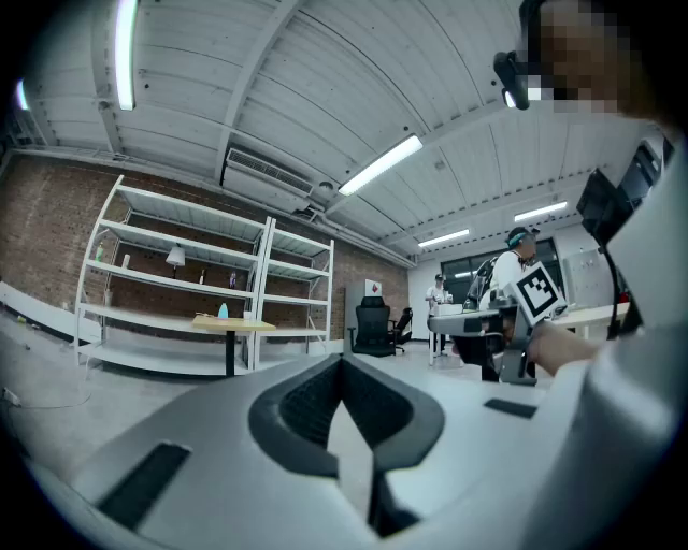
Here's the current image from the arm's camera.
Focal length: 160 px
Input: Could you estimate how far pixel <285, 160> is from the camera?
Output: approximately 1.9 m
Input: I'd like the distance from the camera to the blue container located at <221, 312>.
Output: approximately 1.2 m
Input: Which one is closer up, pixel <312, 206> or pixel <225, 313>?
Output: pixel <225, 313>
